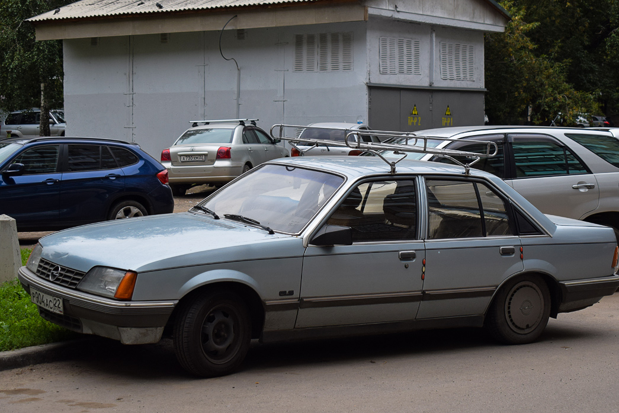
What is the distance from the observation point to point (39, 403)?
503 centimetres

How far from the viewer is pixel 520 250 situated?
6.62 m

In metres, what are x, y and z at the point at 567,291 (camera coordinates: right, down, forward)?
(2.21, 0.72, 6.84)

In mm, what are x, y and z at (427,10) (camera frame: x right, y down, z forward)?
(3286, -5438, 22200)

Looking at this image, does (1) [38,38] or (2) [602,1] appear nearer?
(1) [38,38]

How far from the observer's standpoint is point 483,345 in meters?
6.84

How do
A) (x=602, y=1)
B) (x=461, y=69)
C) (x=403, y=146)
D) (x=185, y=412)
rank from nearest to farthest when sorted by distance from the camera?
(x=185, y=412) < (x=403, y=146) < (x=461, y=69) < (x=602, y=1)

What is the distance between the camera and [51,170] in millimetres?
11424

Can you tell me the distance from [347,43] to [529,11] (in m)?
13.4

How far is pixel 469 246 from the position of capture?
251 inches

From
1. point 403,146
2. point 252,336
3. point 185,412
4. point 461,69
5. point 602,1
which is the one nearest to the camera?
point 185,412

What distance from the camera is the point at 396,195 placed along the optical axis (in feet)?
20.5

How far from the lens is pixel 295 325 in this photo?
18.9ft

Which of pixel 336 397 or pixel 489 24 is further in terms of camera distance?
pixel 489 24

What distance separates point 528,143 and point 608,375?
160 inches

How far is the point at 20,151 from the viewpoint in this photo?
1126 cm

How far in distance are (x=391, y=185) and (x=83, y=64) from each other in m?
21.1

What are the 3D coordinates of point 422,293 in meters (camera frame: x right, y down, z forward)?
(0.86, 0.66, 6.17)

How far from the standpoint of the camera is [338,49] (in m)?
21.2

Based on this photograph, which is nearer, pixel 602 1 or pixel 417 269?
pixel 417 269

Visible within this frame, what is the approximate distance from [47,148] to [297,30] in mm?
11578

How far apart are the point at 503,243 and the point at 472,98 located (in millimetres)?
18612

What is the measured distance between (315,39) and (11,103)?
47.4 feet
